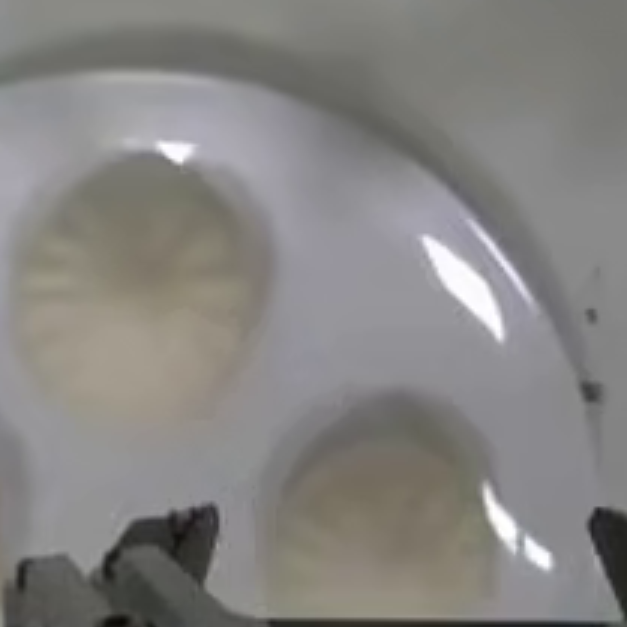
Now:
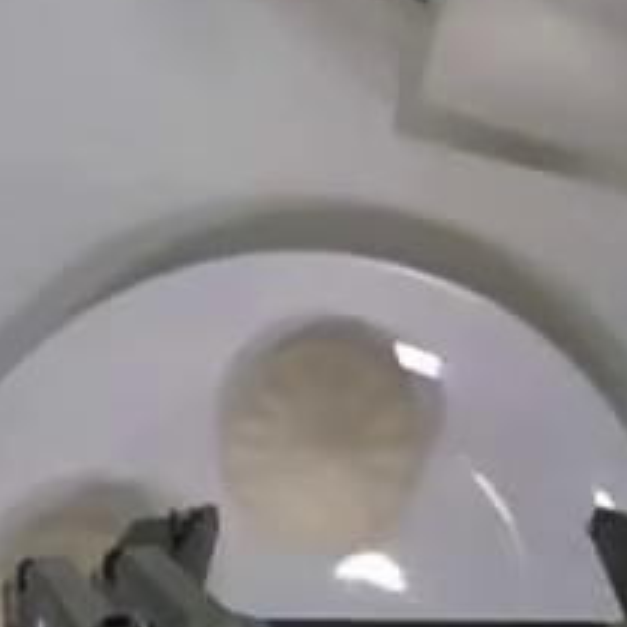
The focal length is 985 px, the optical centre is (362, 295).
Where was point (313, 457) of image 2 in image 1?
[129, 316]
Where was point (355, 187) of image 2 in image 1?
[130, 2]
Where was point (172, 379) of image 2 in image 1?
out of view
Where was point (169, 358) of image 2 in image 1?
out of view
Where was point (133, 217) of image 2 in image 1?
out of view
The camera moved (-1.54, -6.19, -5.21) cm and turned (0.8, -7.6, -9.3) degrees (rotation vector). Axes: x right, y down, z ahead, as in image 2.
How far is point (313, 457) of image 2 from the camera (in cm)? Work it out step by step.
Same point in image 1: (129, 316)
Lens distortion: small
With the camera's turn undone = (129, 316) rotated by (-0.8, 7.6, 9.3) degrees = (262, 302)
Shift in y = 302 - 457 = -155 px
Pixels from centre = 302 - 295 = 7 px
Depth = (focal length * move down - pixels from centre * move ahead) / shift = (985 * (-6.19) - 7 * (-5.21)) / (-155) = (-6097.15 - (-36.47)) / (-155) = -6060.68 / (-155) = 39.1 cm
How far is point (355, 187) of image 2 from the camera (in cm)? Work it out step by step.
Same point in image 1: (130, 2)
Lens distortion: small
With the camera's turn undone = (130, 2) rotated by (-0.8, 7.6, 9.3) degrees = (312, 0)
Shift in y = 0 - 187 = -187 px
Pixels from centre = 0 - 295 = -295 px
Depth = (focal length * move down - pixels from centre * move ahead) / shift = (985 * (-6.19) - (-295) * (-5.21)) / (-187) = (-6097.15 - 1536.95) / (-187) = -7634.1 / (-187) = 40.8 cm
